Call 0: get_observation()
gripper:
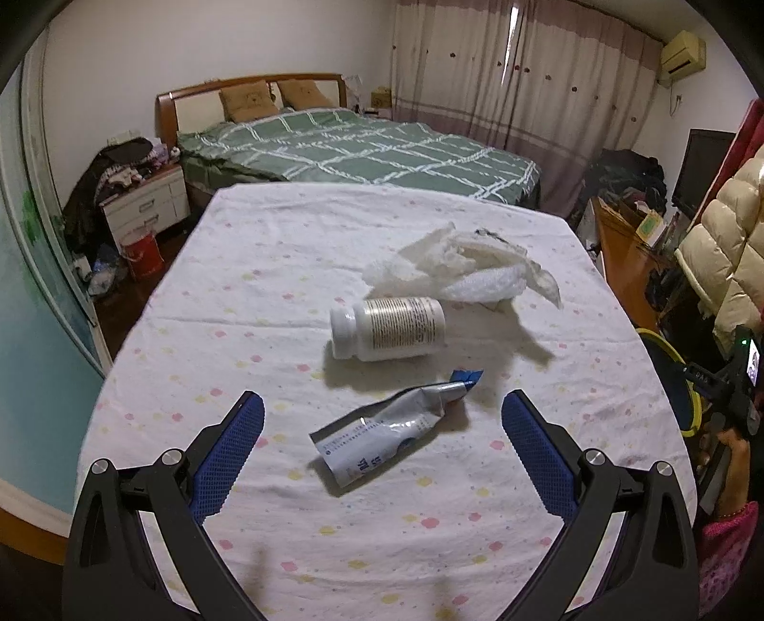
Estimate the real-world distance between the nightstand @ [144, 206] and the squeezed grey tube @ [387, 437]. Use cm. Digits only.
192.6

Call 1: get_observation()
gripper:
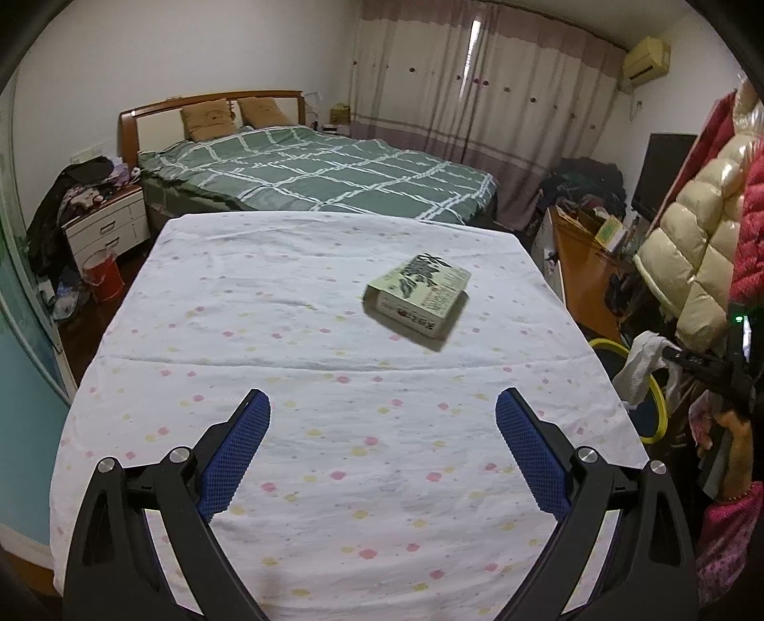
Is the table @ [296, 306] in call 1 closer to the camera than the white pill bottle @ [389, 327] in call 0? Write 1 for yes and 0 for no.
0

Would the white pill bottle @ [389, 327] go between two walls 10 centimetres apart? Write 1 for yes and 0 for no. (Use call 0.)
1

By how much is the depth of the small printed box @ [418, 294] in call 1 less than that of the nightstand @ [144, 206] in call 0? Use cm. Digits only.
94.5

